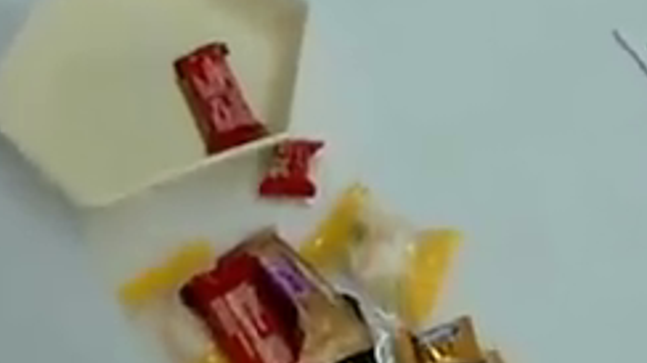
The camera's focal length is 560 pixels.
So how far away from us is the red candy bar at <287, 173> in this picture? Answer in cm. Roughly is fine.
30
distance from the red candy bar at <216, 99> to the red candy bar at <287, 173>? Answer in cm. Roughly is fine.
7
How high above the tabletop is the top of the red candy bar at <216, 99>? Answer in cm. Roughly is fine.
2
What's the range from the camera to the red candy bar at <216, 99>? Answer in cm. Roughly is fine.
32
